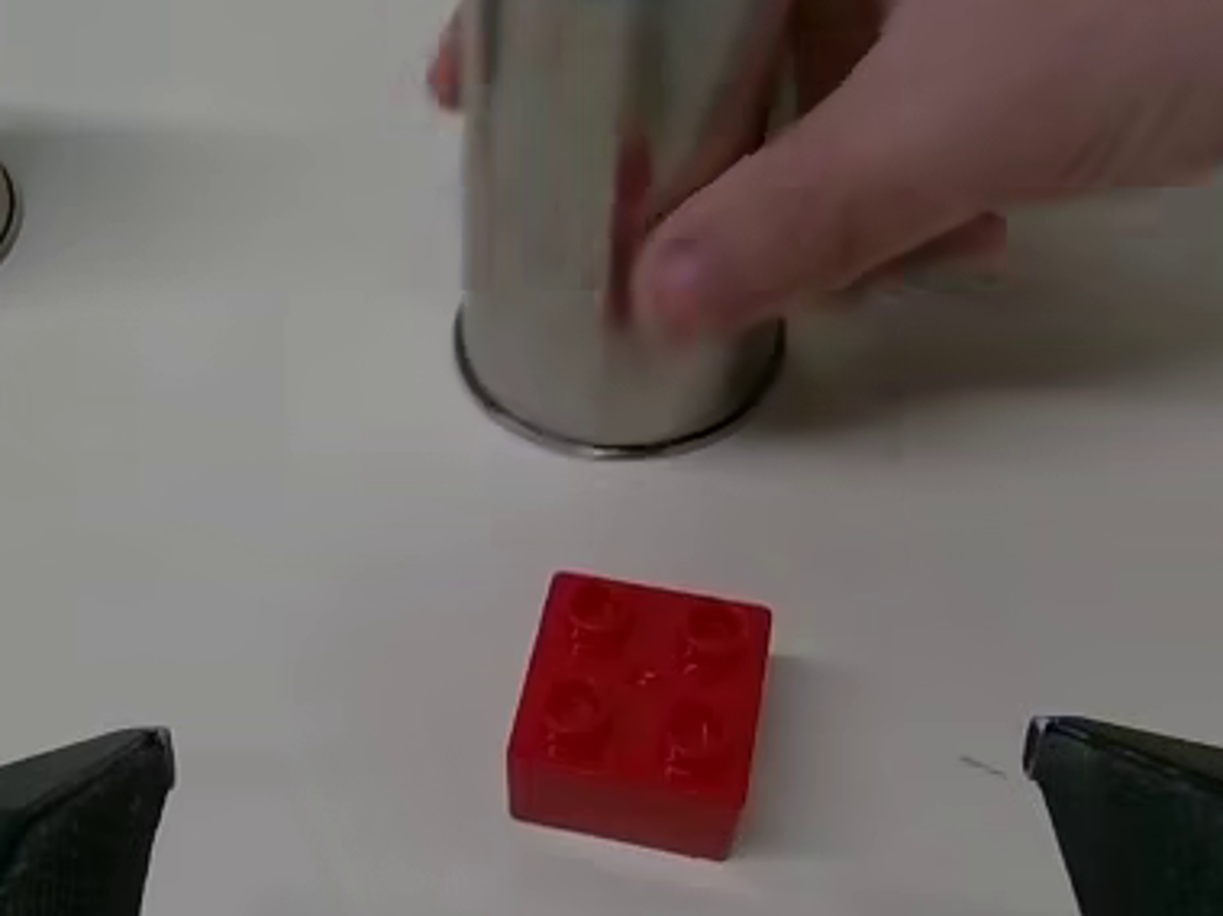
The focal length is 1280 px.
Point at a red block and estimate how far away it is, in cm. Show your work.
Pixel: (643, 711)
Edges: (614, 838), (664, 589)
Span in the image = √((664 - 614)² + (838 - 589)²) = 254 px
Physical span ≈ 3.6 cm
Depth = focal length · physical span / span in the image = 1280 · 3.6 / 254 = 18.1 cm
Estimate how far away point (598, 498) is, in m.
0.224
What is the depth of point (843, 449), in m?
0.228
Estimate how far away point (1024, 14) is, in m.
0.156
